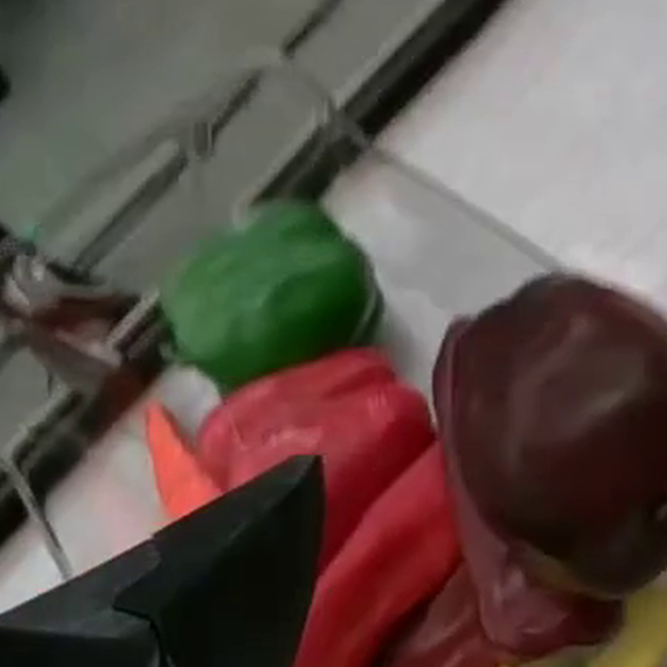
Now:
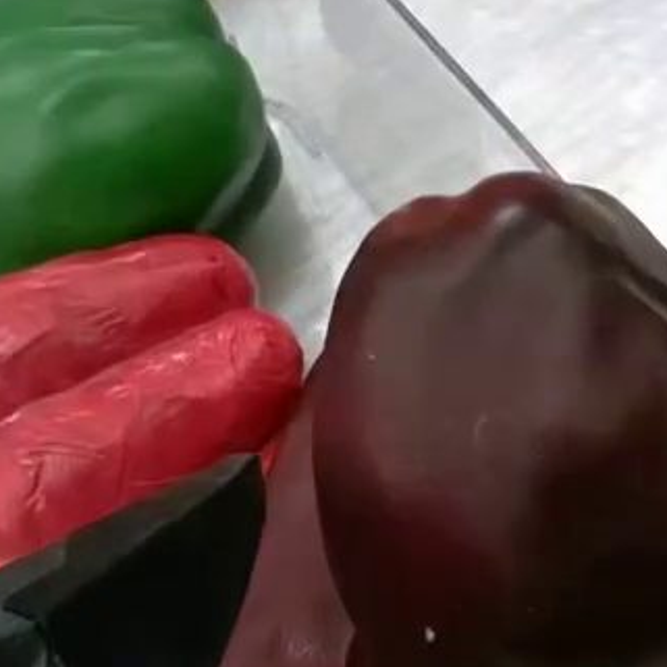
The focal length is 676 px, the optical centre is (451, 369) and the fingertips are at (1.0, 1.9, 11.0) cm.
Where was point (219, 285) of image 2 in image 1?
[370, 374]
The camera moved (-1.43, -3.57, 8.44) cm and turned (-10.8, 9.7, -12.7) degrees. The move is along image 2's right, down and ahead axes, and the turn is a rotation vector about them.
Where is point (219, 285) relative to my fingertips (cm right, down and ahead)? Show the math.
Same point in image 1: (370, 374)
Lens distortion: small
With the camera's turn undone = (370, 374) rotated by (10.8, -9.7, 12.7) degrees = (264, 212)
Shift in y = 212 - 285 = -73 px
Pixels from centre = 212 - 369 = -157 px
Depth = (focal length * move down - pixels from centre * move ahead) / shift = (676 * (-3.57) - (-157) * 8.44) / (-73) = (-2413.32 - (-1325.08)) / (-73) = -1088.24 / (-73) = 14.9 cm
Right of the camera = (x - centre x) * depth / focal length = (219 - 451) * 14.9 / 676 = -5.1 cm
Down from the camera = (y - centre y) * depth / focal length = (285 - 369) * 14.9 / 676 = -1.9 cm
From the fingertips = (right, down, depth) - fingertips = (-5.1, -1.9, 14.9) - (1.0, 1.9, 11.0) = (-6.1, -3.8, 3.9) cm
Between the fingers? no
